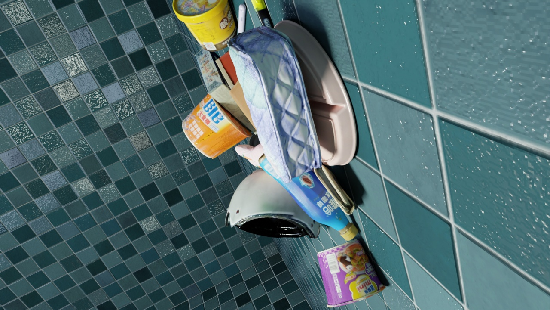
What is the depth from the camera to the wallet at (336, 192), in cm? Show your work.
Edges: (319, 167), (352, 213)
Actual span parallel to the image plane: about 9.1 cm
Apparent span = sqrt((352 - 319)^2 + (213 - 167)^2) = 57 px
Focal length: about 390 px
Depth = focal length * actual span / apparent span = 390 * 9.1 / 57 = 62.3 cm
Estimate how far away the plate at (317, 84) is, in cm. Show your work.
Edges: (292, 21), (344, 165)
Actual span parallel to the image plane: about 22.6 cm
Apparent span = sqrt((344 - 292)^2 + (165 - 21)^2) = 153 px
Depth = focal length * actual span / apparent span = 390 * 22.6 / 153 = 57.6 cm
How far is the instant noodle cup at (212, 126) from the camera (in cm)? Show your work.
Edges: (194, 107), (235, 145)
Actual span parallel to the image plane: about 13.6 cm
Apparent span = sqrt((235 - 194)^2 + (145 - 107)^2) = 56 px
Depth = focal length * actual span / apparent span = 390 * 13.6 / 56 = 94.7 cm
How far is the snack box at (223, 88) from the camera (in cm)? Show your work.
Edges: (207, 50), (251, 132)
Actual span parallel to the image plane: about 23.0 cm
Apparent span = sqrt((251 - 207)^2 + (132 - 50)^2) = 93 px
Depth = focal length * actual span / apparent span = 390 * 23.0 / 93 = 96.5 cm
